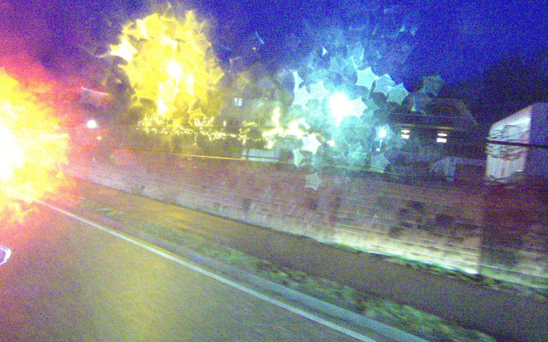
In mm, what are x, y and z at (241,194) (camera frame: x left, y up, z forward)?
(1001, -450, 8278)

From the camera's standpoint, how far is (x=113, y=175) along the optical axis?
12.1 meters

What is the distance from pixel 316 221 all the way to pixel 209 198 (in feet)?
12.1

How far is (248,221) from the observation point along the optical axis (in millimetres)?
8022

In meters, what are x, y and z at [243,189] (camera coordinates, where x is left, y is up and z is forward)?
(0.92, -0.31, 8.24)

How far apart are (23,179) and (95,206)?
6359 millimetres

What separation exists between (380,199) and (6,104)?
1719 inches

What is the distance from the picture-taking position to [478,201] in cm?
618

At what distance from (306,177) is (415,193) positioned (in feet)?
8.32

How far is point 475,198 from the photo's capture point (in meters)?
6.17

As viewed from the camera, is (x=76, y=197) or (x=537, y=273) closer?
(x=537, y=273)

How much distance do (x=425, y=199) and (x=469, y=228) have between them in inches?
41.4

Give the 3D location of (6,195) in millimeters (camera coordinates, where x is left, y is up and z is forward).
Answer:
(7667, -451, 8043)

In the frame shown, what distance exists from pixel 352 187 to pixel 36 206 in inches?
305

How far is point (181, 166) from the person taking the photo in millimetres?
9810

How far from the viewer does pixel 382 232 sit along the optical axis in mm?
6435

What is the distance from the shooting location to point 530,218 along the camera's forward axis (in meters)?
5.96

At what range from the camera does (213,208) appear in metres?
8.79

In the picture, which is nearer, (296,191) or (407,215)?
(407,215)

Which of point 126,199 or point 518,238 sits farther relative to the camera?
point 126,199

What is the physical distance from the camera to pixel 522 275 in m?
5.82

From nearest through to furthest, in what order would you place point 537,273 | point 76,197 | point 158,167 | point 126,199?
point 537,273 < point 76,197 < point 126,199 < point 158,167

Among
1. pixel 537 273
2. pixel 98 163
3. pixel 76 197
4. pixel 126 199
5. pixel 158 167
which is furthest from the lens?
pixel 98 163
